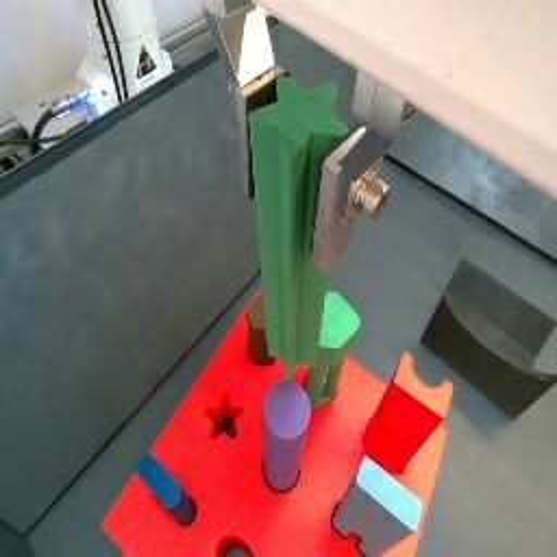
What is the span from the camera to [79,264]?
0.352m

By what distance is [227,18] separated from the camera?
0.380ft

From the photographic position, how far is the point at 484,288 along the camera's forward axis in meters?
0.444

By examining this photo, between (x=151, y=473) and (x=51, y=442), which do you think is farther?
(x=51, y=442)

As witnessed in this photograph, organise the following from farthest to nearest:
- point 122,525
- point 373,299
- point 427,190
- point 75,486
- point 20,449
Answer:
1. point 427,190
2. point 373,299
3. point 75,486
4. point 20,449
5. point 122,525

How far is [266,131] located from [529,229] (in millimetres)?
552

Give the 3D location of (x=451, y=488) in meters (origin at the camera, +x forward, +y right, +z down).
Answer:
(0.353, 0.188, 0.163)

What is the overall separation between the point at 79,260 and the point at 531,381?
0.479m

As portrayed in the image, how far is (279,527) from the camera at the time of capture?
290 mm

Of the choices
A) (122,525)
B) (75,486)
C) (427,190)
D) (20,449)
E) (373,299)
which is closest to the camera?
(122,525)

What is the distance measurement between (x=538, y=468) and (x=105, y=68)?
0.697 metres

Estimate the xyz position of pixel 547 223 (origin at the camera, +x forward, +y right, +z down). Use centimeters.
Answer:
(49.9, 40.7, -6.4)

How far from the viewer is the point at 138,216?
0.385 m

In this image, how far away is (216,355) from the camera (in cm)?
36.7

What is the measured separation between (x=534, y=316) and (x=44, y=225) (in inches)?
22.14

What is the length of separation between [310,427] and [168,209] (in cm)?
24.5

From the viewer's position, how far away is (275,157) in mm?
122

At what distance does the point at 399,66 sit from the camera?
68 millimetres

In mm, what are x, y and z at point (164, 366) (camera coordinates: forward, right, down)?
(401, -127, 76)

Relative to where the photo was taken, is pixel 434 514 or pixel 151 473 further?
pixel 434 514

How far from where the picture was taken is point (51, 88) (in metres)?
0.766

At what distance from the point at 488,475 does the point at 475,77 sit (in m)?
0.402

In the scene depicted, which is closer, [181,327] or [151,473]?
[151,473]
